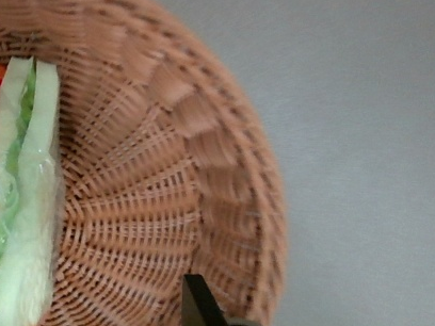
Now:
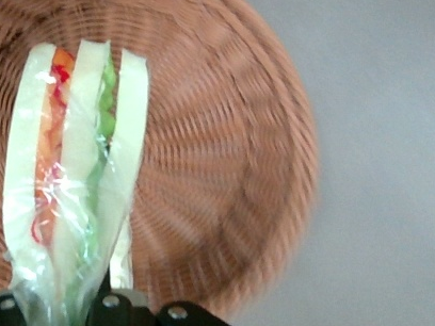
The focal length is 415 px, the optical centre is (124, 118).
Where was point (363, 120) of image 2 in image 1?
[322, 197]
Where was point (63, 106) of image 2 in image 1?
moved
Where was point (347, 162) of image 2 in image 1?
[303, 243]
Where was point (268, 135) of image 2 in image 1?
[225, 214]
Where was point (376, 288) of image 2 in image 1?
out of view
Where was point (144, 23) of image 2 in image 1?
[84, 72]
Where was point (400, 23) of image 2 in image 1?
[364, 94]
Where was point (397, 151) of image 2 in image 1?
[355, 232]
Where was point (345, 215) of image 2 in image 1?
[299, 302]
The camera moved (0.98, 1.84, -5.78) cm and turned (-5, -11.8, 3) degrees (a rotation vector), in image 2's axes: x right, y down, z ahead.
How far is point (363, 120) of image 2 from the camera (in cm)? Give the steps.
Same point in image 1: (322, 197)
Lens distortion: small
Corrected for the turn = (322, 197) rotated by (5, 11.8, -3) degrees = (440, 154)
Disparity in x = 440 − 363 = 77 px
Pixels from centre = 440 − 124 = 316 px
Depth = (focal length × move right − pixels from centre × move ahead) ÷ disparity = (415 × 0.98 − 316 × (-5.78)) ÷ 77 = (406.7 − (-1826.48)) ÷ 77 = 2233.18 ÷ 77 = 29.0 cm
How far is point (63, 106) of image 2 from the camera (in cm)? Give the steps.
Same point in image 1: it moved, so can't triangulate
Depth ≈ 17.6 cm
